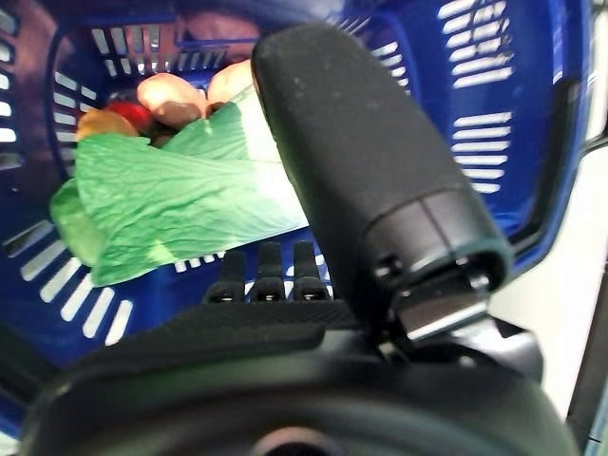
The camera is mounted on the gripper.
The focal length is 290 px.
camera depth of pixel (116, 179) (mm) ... 186
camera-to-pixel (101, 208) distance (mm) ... 174
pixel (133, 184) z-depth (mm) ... 191
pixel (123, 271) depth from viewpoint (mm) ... 189
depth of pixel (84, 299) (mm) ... 183
